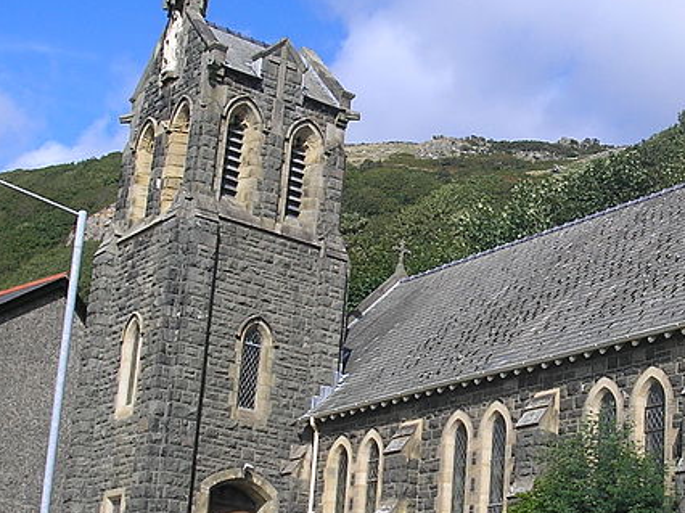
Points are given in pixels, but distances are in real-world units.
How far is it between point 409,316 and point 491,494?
8777mm

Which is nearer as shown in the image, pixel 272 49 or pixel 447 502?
pixel 447 502

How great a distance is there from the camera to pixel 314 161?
38417 mm

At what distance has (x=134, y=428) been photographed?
3430 cm

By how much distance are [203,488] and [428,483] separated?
5735mm

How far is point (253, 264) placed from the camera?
36.2 metres

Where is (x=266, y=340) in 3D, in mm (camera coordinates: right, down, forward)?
(-1948, 2146, 35937)

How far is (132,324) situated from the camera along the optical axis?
118 feet

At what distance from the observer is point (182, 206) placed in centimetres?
3551

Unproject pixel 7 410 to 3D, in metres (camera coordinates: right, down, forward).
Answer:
(-8.55, 3.96, 36.36)

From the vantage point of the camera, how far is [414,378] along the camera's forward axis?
32997 mm

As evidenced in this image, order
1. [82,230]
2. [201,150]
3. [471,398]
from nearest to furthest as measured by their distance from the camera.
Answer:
[82,230] < [471,398] < [201,150]

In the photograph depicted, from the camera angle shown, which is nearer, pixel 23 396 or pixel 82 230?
pixel 82 230

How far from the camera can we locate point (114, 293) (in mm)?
37230

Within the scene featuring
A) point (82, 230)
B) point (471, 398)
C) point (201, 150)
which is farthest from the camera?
point (201, 150)

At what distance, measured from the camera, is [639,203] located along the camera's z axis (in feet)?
109

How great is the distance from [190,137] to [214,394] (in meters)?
6.89

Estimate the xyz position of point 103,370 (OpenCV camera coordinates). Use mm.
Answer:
(-6137, 2956, 36493)

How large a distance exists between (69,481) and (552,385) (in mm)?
13749

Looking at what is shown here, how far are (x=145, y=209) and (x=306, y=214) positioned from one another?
14.1 ft

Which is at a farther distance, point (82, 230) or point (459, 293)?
point (459, 293)

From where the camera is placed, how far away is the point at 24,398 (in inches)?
1448

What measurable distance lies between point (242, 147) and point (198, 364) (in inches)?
255
